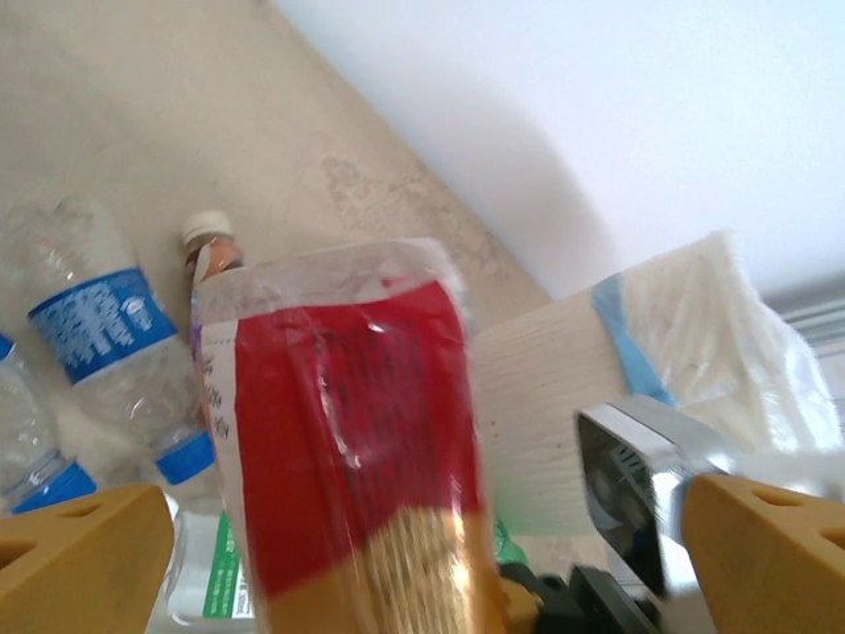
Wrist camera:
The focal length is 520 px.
**Question:** After a vertical flip (top swapped with bottom), which half of the image would the blue-capped bottle at <81, 283> be in, right or left?
**Answer:** left

**Question:** If the image gets a direction arrow showing which way the blue-capped bottle at <81, 283> must move to reach the gripper, does it point right or left?
**Answer:** right

**Question:** On a round trip from its current spot to the lime label at <227, 600> and back, does the gripper's outbound leg head left in the camera view?
**Answer:** yes

